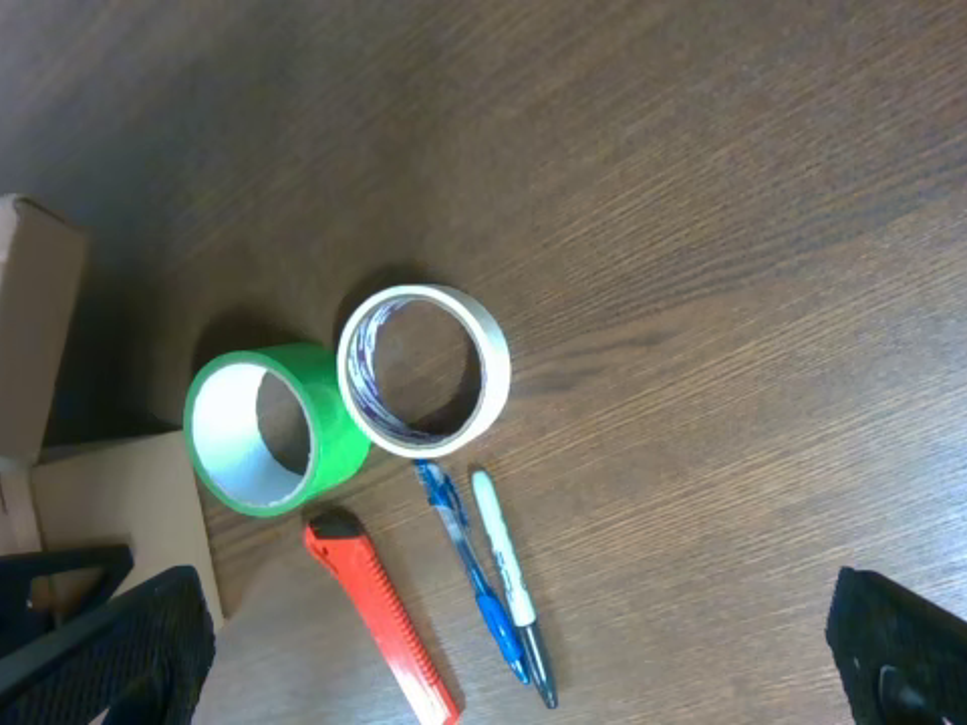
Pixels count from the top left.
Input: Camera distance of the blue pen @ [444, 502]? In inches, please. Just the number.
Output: 14.3
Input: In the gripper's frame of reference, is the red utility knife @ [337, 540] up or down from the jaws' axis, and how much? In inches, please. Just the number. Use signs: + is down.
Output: +7.1
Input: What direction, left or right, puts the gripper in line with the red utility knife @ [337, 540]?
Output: left
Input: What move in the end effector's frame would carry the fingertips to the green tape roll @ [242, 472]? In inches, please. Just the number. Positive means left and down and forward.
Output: [+6.5, +5.7, +9.5]
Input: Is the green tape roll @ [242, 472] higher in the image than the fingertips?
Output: yes
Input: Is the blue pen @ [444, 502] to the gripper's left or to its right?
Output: left
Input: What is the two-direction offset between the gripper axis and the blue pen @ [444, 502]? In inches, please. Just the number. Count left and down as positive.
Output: [+1.8, +5.9]
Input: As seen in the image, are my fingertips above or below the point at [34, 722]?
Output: above
